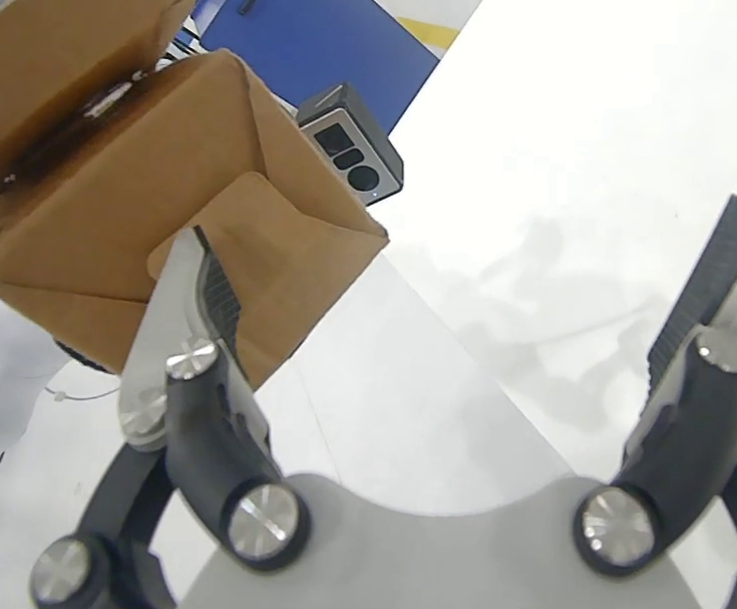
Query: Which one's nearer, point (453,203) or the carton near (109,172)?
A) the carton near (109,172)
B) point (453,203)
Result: A)
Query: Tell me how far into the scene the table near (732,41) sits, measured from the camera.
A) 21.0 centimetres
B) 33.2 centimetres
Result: B)
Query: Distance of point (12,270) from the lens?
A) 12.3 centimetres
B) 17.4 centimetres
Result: A)
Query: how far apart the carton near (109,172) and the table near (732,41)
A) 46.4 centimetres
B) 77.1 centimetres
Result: A)
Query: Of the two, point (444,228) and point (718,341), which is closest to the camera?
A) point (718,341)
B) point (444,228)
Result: A)
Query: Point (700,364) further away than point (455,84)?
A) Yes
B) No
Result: B)
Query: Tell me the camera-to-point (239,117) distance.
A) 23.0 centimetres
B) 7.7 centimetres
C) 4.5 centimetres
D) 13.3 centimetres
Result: D)
